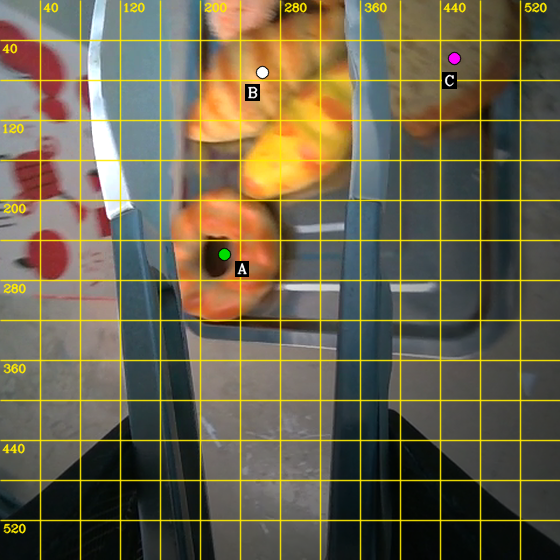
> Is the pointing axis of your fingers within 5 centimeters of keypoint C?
No.
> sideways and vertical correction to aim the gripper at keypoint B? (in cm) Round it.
0 centimeters left and 5 centimeters up to line up with keypoint B.
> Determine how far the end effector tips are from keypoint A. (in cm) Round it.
The gap is 30 centimeters.
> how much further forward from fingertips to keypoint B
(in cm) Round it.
Something like 29 centimeters.
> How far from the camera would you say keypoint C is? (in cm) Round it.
It's about 27 centimeters away.
